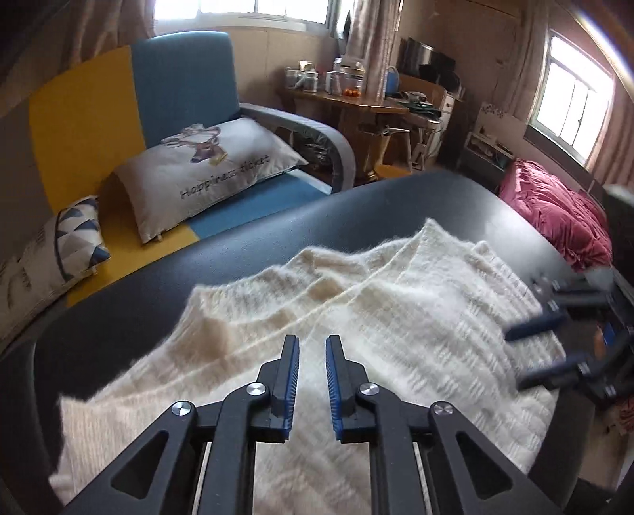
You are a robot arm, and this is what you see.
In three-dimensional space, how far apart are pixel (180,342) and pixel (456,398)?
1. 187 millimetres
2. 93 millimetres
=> 1. 187 millimetres
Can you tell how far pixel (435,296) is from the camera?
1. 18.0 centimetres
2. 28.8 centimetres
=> 1. 18.0 centimetres
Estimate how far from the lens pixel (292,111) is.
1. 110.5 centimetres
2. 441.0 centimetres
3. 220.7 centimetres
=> 1. 110.5 centimetres
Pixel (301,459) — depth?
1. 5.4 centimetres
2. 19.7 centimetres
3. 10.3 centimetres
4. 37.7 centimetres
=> 3. 10.3 centimetres
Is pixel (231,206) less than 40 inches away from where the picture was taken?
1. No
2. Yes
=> 2. Yes
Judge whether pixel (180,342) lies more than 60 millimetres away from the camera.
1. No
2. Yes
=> 2. Yes
